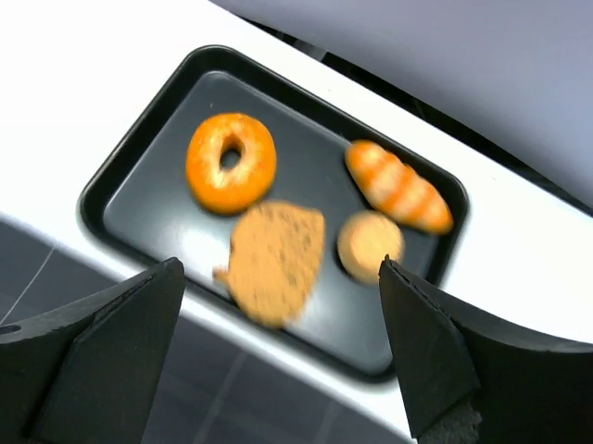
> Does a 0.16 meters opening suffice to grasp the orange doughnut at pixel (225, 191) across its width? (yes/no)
Yes.
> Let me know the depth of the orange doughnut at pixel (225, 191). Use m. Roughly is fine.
About 0.34 meters.
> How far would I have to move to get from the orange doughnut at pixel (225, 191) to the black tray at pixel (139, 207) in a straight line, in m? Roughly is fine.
About 0.09 meters.
